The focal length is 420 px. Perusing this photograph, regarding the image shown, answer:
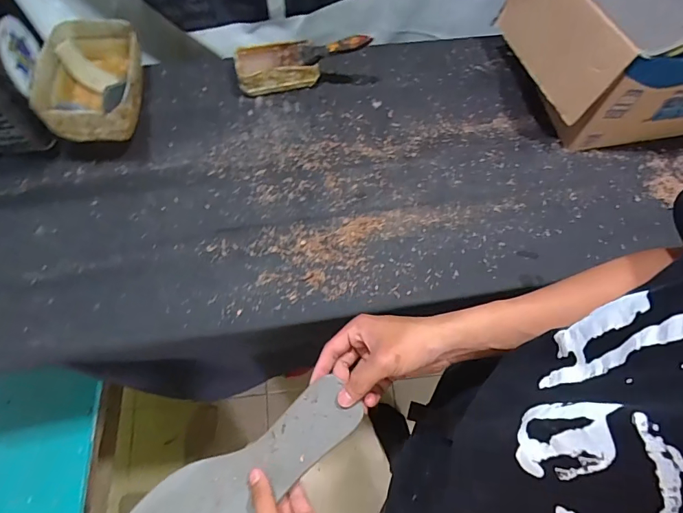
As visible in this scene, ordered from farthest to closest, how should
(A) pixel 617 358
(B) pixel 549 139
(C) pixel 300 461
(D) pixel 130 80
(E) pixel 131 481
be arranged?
(E) pixel 131 481 > (B) pixel 549 139 > (D) pixel 130 80 > (C) pixel 300 461 > (A) pixel 617 358

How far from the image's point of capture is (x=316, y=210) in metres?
0.595

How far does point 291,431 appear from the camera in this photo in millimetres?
415

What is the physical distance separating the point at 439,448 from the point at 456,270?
231 mm

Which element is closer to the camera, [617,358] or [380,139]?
[617,358]

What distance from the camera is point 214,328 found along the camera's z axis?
52.1cm

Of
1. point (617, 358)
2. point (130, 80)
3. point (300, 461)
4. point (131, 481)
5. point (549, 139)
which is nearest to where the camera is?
point (617, 358)

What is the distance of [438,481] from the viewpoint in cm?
40.0

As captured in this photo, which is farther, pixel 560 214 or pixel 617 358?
pixel 560 214

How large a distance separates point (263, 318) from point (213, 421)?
2.979ft

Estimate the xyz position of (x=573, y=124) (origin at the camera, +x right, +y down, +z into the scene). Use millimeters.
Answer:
(331, -189, 601)

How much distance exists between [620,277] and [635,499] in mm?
238

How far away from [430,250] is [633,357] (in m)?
0.334

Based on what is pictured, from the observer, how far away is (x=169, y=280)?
54.9 centimetres

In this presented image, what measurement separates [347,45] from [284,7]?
0.247 meters

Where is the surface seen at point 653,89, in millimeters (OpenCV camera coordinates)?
(397, -213, 537)

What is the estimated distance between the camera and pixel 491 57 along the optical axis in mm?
728

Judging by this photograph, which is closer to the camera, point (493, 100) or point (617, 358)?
point (617, 358)

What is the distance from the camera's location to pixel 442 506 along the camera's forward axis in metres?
0.382

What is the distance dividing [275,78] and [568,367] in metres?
0.547

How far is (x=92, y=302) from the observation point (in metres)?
0.525

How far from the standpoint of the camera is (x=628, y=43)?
49.5 cm

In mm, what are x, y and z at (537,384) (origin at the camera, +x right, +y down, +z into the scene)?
(153, 99, 329)
